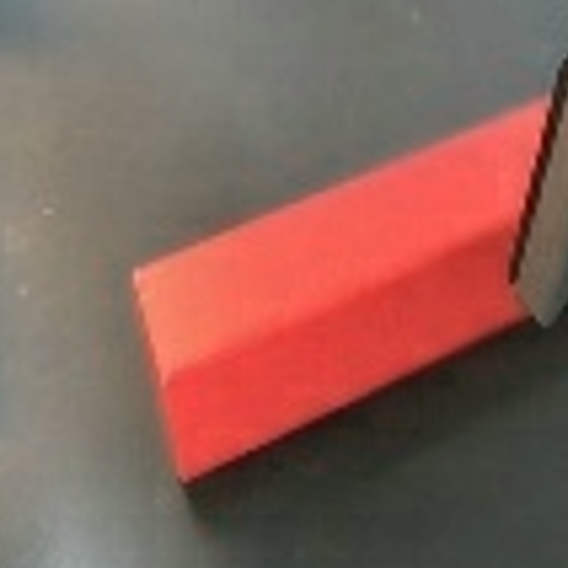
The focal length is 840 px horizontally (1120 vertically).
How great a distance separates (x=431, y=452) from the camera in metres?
0.167

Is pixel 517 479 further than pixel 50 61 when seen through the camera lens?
No

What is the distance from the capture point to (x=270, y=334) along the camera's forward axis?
0.475ft

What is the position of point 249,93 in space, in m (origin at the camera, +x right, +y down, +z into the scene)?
(-0.008, -0.035, 0.205)

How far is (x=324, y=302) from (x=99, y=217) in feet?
0.216

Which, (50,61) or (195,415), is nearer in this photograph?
(195,415)

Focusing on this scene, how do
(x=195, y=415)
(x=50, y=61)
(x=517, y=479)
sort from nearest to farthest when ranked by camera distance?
(x=195, y=415) < (x=517, y=479) < (x=50, y=61)

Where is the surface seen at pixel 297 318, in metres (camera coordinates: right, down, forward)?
(0.002, 0.004, 0.146)

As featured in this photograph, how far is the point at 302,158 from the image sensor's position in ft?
0.647

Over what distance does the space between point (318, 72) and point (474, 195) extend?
0.213 feet

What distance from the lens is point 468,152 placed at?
0.161 meters

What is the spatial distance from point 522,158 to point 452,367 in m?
0.036

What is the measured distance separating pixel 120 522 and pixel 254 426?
3.1 cm

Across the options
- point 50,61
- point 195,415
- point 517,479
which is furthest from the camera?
point 50,61

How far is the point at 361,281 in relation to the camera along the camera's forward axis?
0.149 meters

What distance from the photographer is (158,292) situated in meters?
0.146

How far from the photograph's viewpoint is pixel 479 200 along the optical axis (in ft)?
0.512

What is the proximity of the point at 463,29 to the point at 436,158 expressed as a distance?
0.067m

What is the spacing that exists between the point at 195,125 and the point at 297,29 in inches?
1.38

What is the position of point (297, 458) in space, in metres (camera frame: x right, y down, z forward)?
(0.003, 0.025, 0.167)

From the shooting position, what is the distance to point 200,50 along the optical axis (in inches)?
8.29

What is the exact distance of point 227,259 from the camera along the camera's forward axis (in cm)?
15.0
